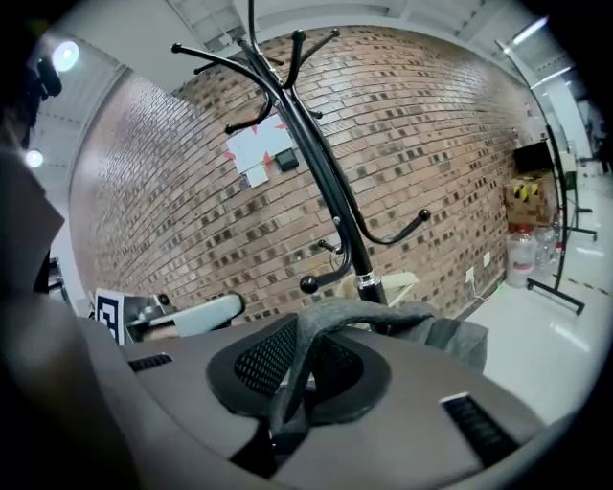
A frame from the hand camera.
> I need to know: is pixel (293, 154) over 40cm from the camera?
yes
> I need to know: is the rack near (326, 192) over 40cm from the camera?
no
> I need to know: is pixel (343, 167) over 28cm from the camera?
yes
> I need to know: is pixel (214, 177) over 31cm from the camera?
yes
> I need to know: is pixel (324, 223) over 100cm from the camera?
no
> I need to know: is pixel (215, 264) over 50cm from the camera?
yes
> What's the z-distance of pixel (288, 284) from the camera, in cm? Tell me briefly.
The camera is separated from pixel (288, 284) by 70.8cm.
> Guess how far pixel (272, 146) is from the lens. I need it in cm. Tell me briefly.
Relative to the camera, pixel (272, 146) sits at a depth of 60.4cm.
